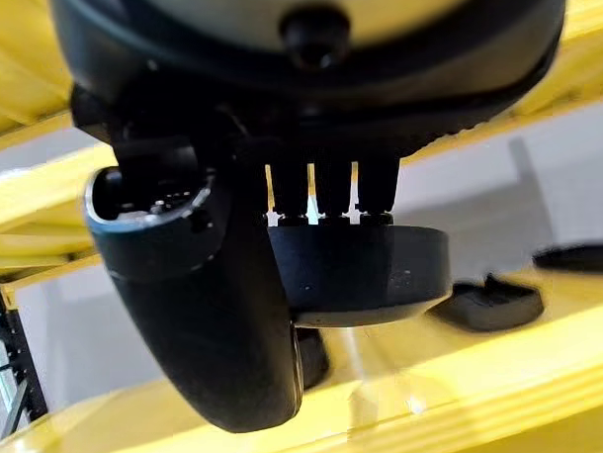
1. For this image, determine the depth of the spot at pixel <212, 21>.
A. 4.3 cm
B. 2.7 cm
A
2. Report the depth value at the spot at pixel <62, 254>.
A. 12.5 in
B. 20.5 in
B
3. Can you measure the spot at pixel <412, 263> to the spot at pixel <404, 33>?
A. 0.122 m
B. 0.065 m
B
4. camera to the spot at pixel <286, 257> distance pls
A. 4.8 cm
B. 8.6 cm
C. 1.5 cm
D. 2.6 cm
B
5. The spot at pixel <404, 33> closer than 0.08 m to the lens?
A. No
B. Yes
B
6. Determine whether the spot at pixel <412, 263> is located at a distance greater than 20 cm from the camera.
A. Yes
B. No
B
